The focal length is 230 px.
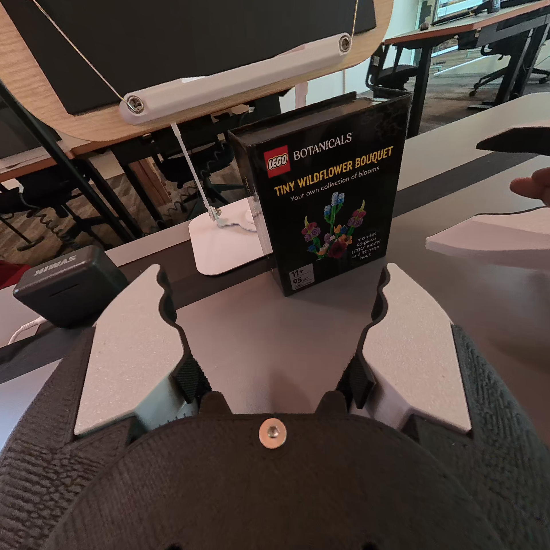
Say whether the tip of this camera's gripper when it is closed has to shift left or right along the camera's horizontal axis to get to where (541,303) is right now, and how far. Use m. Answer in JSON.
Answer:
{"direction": "right", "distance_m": 0.194}

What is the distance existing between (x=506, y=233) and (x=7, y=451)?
0.174m

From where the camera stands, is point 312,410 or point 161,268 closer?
point 161,268

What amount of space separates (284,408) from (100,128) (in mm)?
259

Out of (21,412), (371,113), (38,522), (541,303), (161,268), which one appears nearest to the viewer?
(38,522)

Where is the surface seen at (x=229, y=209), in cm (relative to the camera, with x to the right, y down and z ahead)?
(-7.2, -10.5, 37.0)

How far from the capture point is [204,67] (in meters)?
0.189

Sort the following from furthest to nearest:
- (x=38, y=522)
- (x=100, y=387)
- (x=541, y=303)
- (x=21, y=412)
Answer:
(x=21, y=412) → (x=541, y=303) → (x=100, y=387) → (x=38, y=522)

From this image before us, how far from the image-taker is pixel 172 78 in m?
0.185

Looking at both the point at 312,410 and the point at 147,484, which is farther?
the point at 312,410

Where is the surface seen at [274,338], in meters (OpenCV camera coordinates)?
(0.000, 0.053, 0.192)

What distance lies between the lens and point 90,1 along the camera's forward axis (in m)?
0.158

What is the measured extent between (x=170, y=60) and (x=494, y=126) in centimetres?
52.5

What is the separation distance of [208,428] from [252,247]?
0.245 m

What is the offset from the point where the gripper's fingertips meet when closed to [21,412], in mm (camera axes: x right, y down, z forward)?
(-208, 123, 46)

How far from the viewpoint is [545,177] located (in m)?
0.153

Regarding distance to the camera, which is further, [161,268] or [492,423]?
[161,268]

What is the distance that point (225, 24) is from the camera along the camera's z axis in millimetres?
184

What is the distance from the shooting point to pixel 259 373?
173 mm

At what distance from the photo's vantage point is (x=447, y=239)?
11.4cm

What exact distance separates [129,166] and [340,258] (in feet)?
5.606

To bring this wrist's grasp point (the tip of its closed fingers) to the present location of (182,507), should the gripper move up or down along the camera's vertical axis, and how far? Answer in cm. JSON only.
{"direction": "down", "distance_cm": 5.0}

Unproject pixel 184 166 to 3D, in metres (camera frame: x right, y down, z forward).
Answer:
(-0.605, -0.725, 1.535)

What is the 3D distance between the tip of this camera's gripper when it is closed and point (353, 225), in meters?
0.090

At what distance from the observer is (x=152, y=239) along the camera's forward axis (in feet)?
1.184

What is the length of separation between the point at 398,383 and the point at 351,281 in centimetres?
16.2

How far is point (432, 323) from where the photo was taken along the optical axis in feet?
0.266
